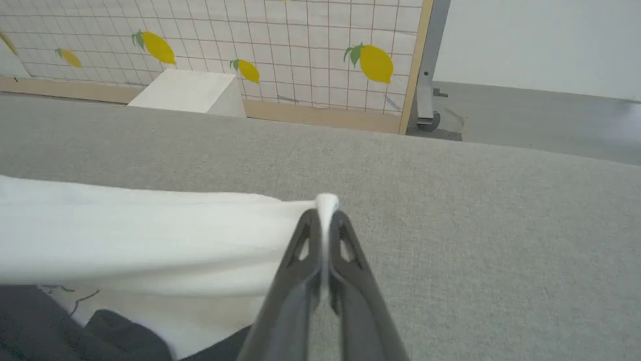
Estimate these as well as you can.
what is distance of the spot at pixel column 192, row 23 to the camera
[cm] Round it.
It's about 80 centimeters away.
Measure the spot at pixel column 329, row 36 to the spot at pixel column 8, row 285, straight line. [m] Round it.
The distance is about 0.72 meters.
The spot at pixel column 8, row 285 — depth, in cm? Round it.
Close to 18 centimeters.
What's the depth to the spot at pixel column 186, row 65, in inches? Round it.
Depth: 35 inches.
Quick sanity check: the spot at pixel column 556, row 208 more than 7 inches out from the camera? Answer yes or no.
yes
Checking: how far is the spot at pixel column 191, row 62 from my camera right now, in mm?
About 879 millimeters from the camera.
